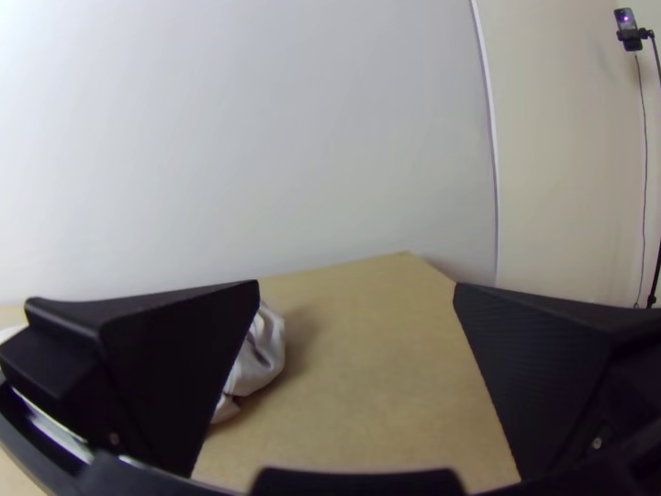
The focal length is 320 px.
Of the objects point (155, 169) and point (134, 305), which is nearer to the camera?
point (134, 305)

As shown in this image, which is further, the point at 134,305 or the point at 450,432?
the point at 450,432

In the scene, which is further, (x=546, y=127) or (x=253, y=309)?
(x=546, y=127)

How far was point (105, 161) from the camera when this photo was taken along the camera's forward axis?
48.3cm

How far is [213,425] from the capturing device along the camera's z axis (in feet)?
0.769

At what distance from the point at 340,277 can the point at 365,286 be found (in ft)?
0.196

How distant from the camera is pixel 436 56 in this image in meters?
0.556

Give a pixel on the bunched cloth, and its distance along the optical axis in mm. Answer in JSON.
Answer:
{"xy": [261, 354], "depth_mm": 297}

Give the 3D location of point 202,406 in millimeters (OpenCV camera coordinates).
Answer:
(-35, 43, 72)

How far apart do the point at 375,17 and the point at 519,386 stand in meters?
0.670

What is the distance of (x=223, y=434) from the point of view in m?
0.225

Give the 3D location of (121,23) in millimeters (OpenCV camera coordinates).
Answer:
(-438, -424, 406)

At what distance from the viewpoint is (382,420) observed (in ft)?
0.746

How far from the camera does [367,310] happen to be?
1.336 ft

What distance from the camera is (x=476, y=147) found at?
2.062ft

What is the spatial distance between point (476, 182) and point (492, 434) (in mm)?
589

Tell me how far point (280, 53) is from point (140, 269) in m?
0.498

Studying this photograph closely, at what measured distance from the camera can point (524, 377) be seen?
6.2 centimetres
